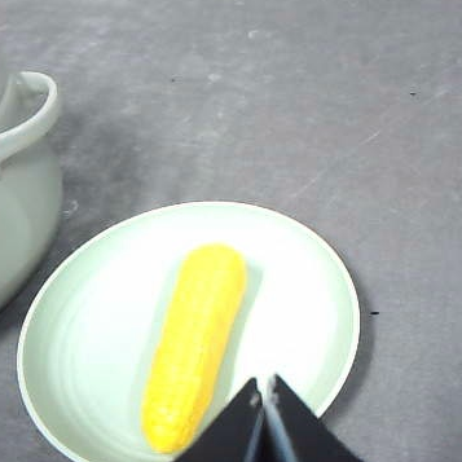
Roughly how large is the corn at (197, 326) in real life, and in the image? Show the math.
True span ≈ 12.7 cm
Endpoints: (161, 450), (222, 244)
Span in pixels = √((222 − 161)² + (450 − 244)²) = 215 px
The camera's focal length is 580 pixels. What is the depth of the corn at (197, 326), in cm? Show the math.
Depth = focal length × true span / span in pixels = 580 × 12.7 / 215 = 34.3 cm
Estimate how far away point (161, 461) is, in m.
0.303
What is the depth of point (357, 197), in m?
0.437
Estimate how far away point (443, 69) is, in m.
0.536
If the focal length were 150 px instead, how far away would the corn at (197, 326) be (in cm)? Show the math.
Depth = focal length × true span / span in pixels = 150 × 12.7 / 215 = 8.9 cm
